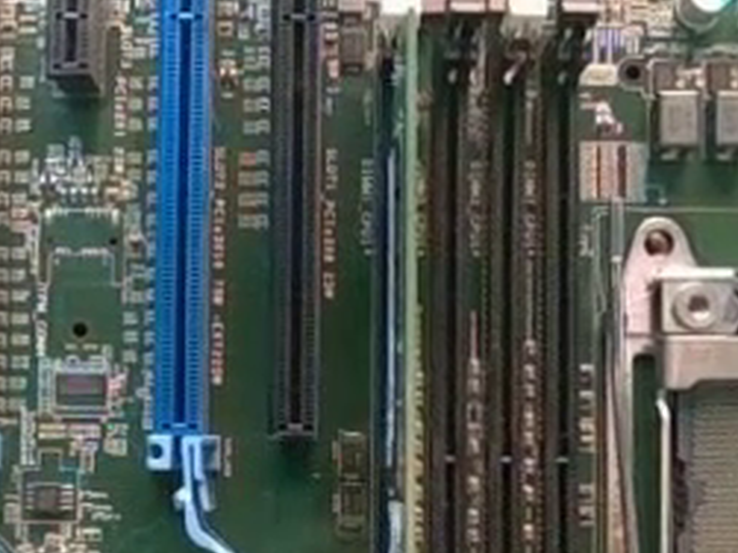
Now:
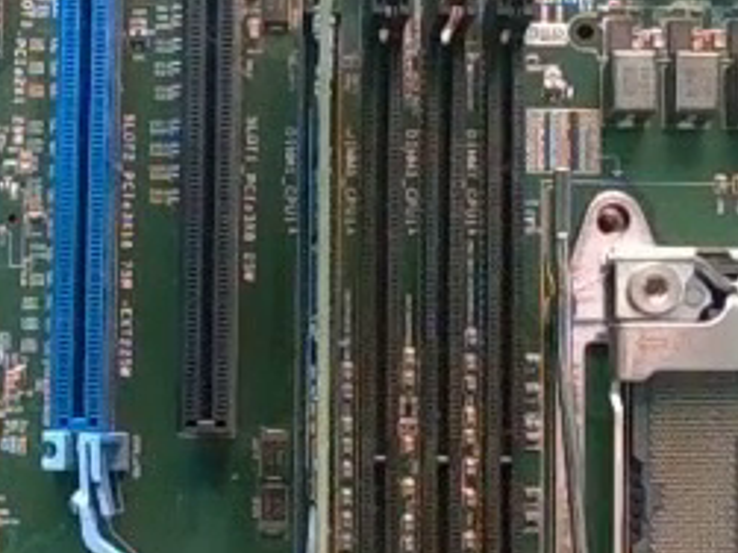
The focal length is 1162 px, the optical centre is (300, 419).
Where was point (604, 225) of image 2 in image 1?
[650, 247]
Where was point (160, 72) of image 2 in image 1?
[248, 108]
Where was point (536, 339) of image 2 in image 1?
[589, 351]
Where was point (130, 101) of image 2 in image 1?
[221, 135]
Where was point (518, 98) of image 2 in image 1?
[573, 133]
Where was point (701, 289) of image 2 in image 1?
out of view
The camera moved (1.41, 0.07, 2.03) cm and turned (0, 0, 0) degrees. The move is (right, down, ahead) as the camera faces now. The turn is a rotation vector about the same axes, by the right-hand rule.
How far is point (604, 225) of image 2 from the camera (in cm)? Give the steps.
In image 1: (650, 247)
Lens distortion: small
Corrected for the turn = (650, 247) rotated by (0, 0, 0) degrees = (650, 247)
Parallax in x = 650 − 604 = 46 px
Pixels from centre = 650 − 300 = 350 px
Depth = (focal length × move right − pixels from centre × move ahead) ÷ parallax = (1162 × 1.41 − 350 × 2.03) ÷ 46 = (1638.42 − 710.5) ÷ 46 = 927.92 ÷ 46 = 20.2 cm
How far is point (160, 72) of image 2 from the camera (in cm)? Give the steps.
In image 1: (248, 108)
Lens distortion: small
Corrected for the turn = (248, 108) rotated by (0, 0, 0) degrees = (248, 108)
Parallax in x = 248 − 160 = 88 px
Pixels from centre = 248 − 300 = -52 px
Depth = (focal length × move right − pixels from centre × move ahead) ÷ parallax = (1162 × 1.41 − (-52) × 2.03) ÷ 88 = (1638.42 − (-105.56)) ÷ 88 = 1743.98 ÷ 88 = 19.8 cm
